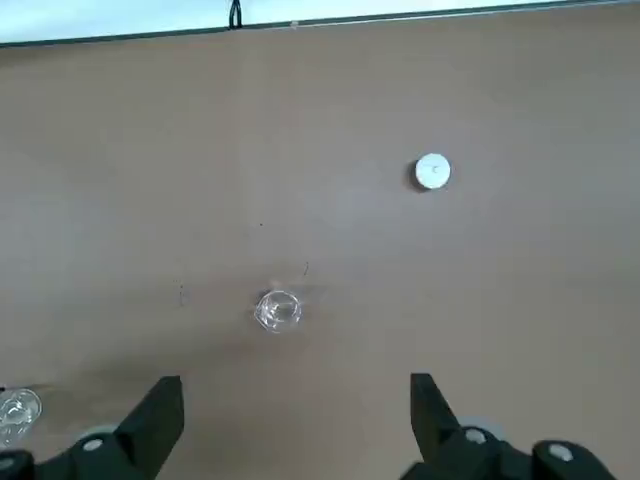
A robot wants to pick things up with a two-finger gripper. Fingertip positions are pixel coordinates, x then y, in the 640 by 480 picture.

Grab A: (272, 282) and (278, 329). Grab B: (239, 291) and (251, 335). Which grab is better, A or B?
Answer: A

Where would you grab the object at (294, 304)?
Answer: [[273, 283], [284, 327]]

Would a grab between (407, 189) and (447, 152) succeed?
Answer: Yes

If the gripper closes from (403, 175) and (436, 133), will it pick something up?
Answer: No

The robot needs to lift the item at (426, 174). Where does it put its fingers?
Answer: [[418, 152], [439, 193]]

